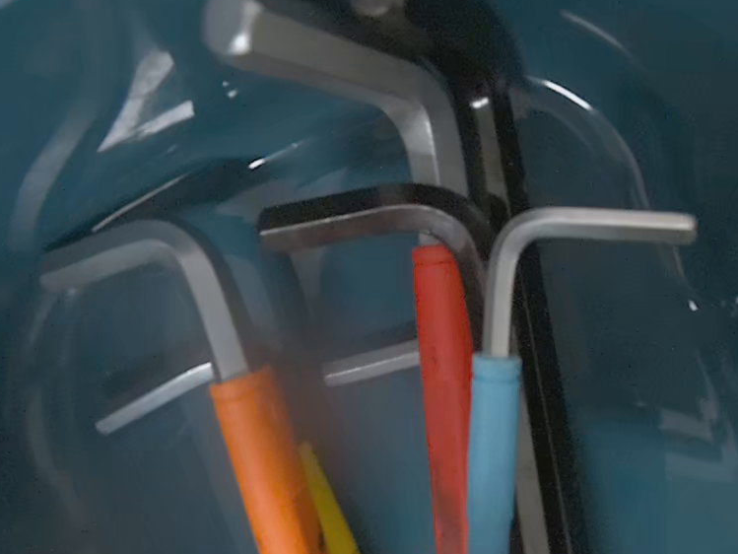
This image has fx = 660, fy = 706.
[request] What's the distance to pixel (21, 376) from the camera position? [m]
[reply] 0.153 meters.
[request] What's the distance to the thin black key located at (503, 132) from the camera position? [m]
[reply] 0.124 meters.
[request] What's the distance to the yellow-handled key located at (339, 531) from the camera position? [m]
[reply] 0.145 meters.
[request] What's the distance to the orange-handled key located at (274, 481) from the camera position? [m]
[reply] 0.136 meters.
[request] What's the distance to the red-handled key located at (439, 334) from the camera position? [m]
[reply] 0.120 meters.
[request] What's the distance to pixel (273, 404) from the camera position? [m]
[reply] 0.137 meters.
